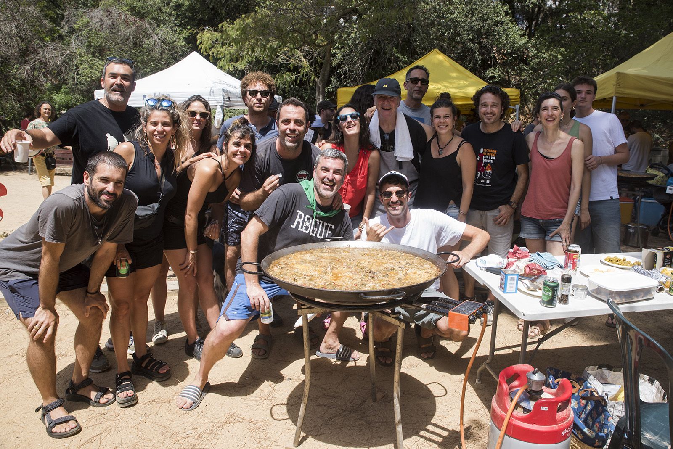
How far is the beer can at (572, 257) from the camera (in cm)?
303.7
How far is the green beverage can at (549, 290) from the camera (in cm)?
252.1
